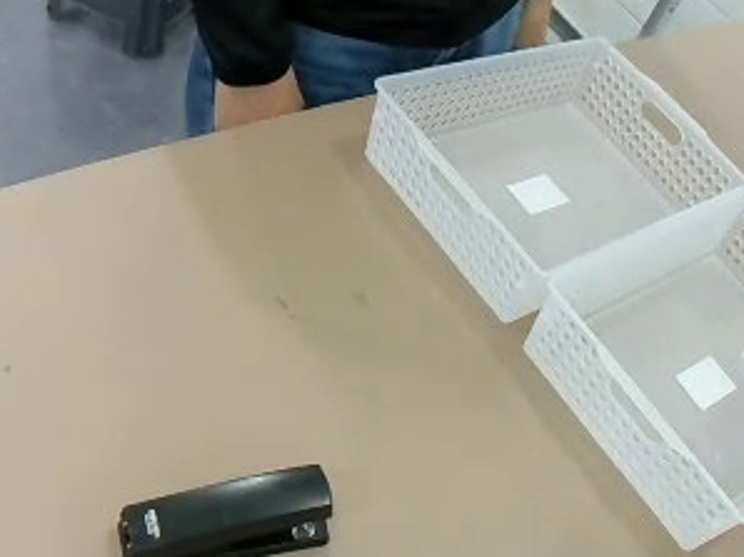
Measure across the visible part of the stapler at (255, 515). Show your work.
Physical span ≈ 11.7 cm
Edges: (118, 539), (332, 503)
Span in pixels = √((332 - 118)² + (539 - 503)²) = 217 px
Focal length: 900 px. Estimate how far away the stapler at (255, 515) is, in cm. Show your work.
Depth = focal length · physical span / span in pixels = 900 · 11.7 / 217 = 48.5 cm
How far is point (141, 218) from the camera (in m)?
0.61
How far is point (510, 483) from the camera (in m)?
0.59
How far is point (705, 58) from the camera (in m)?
1.05
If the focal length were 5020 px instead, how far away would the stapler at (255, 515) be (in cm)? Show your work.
Depth = focal length · physical span / span in pixels = 5020 · 11.7 / 217 = 270.7 cm
